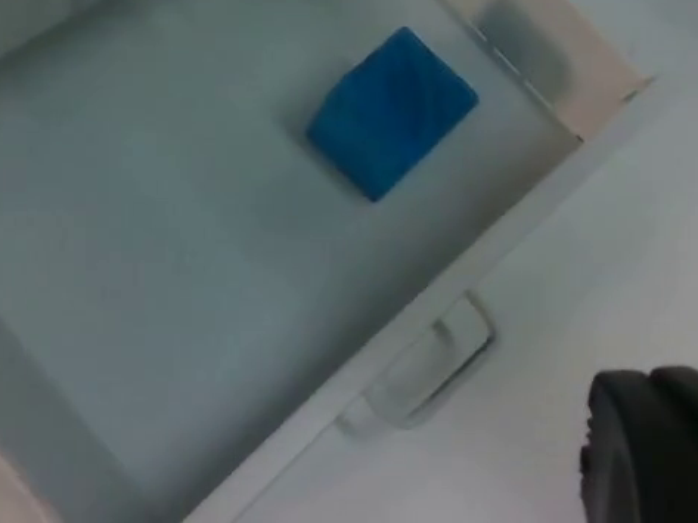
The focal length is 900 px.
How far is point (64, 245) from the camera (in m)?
0.412
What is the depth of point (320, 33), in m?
0.482
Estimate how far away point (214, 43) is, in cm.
47.1
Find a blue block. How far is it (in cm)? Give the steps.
Location: (402, 101)
Opposite edges: (335, 165), (441, 60)
Apparent size = sqrt((441 - 335)^2 + (165 - 60)^2) = 149 px
Actual size: about 7.0 cm
Depth = focal length * actual size / apparent size = 900 * 7.0 / 149 = 42.3 cm
